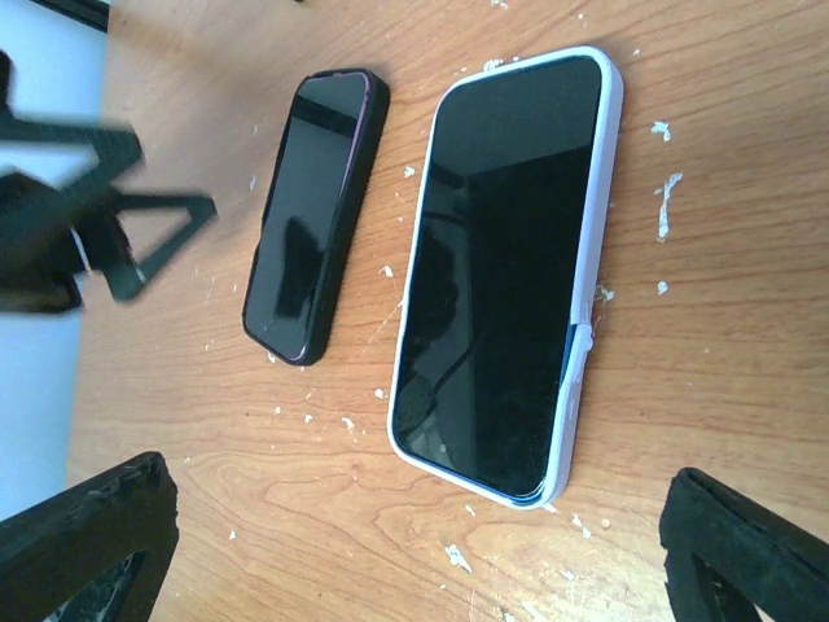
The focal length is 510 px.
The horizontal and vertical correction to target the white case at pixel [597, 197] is 5.4 cm to the right and 3.1 cm up.
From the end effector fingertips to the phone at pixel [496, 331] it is 8.7 cm.
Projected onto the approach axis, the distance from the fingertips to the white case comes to 8.5 cm.
